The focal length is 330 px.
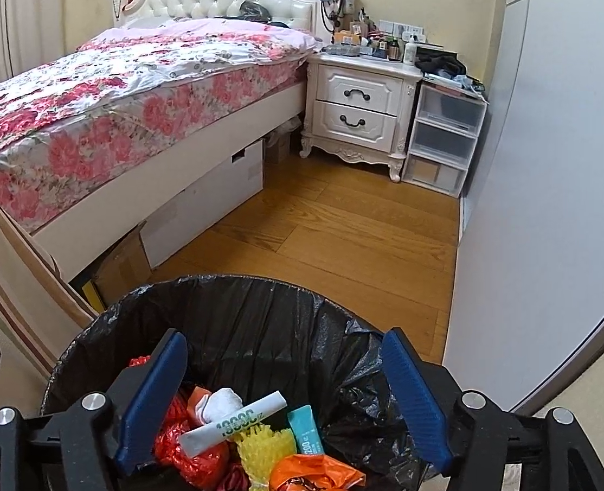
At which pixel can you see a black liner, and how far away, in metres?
[262,286], 0.293 metres

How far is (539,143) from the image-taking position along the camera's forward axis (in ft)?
1.728

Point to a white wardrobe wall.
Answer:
[582,171]

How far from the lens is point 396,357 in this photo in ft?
0.332

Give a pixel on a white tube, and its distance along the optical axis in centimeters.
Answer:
(230, 423), 23.4 centimeters

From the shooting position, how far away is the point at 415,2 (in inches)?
54.52

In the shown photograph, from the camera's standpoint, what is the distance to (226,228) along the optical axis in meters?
1.234

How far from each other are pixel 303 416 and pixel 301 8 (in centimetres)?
198.3

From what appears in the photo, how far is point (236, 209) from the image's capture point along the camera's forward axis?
1333 mm

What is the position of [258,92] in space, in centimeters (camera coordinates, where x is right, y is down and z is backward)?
(-16.0, -57.9, -116.6)

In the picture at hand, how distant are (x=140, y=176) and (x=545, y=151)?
0.936 metres

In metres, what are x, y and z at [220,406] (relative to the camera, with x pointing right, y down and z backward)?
(-0.067, 0.135, -0.253)

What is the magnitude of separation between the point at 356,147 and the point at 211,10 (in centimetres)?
133.3

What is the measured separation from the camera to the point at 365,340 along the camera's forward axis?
0.250 m

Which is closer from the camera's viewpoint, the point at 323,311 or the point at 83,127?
the point at 323,311

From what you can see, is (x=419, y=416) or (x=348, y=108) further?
(x=348, y=108)

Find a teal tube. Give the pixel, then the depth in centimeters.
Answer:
(306, 431), 24.6 centimeters

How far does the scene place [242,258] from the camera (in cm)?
111.8

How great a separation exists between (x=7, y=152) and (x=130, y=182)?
364mm

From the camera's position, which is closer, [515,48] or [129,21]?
[515,48]

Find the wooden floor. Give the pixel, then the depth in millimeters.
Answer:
(338, 236), 1246 millimeters

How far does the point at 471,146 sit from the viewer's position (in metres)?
1.389
